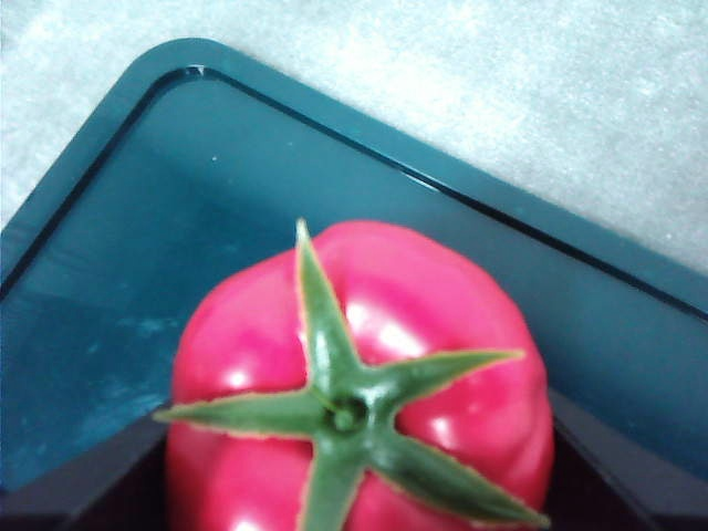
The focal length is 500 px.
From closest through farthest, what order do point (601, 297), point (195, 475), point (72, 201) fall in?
point (195, 475), point (601, 297), point (72, 201)

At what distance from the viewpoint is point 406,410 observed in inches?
2.65

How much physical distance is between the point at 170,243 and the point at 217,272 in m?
0.018

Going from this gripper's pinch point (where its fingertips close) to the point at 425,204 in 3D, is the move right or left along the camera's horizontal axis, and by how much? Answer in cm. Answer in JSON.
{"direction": "right", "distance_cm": 1.8}

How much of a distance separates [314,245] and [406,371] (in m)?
0.025

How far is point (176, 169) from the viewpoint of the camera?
161 millimetres

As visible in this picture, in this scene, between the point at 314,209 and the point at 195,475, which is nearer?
the point at 195,475

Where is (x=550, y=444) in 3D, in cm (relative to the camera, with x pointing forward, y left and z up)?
(7.7, -2.9, -2.8)

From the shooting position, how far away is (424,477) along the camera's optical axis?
0.205 ft

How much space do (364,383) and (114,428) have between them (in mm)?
109

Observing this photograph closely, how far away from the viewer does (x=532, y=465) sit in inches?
2.79

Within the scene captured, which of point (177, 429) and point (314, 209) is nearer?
point (177, 429)

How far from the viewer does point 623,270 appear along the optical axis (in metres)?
0.140

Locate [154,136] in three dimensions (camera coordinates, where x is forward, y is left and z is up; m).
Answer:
(0.165, 0.069, 0.042)

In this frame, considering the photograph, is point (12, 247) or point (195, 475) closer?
point (195, 475)

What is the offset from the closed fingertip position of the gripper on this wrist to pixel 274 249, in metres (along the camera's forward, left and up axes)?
(0.029, 0.028, 0.034)

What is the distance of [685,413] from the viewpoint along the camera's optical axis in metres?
0.131

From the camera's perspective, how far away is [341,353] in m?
0.065

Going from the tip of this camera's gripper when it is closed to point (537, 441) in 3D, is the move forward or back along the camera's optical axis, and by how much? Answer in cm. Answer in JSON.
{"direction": "back", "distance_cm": 5.1}

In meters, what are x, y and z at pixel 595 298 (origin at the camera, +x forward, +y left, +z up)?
(0.141, -0.065, -0.010)

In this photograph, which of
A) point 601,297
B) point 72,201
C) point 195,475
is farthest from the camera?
point 72,201

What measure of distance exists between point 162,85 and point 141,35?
0.085 feet

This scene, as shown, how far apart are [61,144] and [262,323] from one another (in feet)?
0.461

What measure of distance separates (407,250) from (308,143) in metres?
0.096

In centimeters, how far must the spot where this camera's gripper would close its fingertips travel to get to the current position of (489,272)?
5.0

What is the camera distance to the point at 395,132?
15.6cm

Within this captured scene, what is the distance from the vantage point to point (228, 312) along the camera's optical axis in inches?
2.97
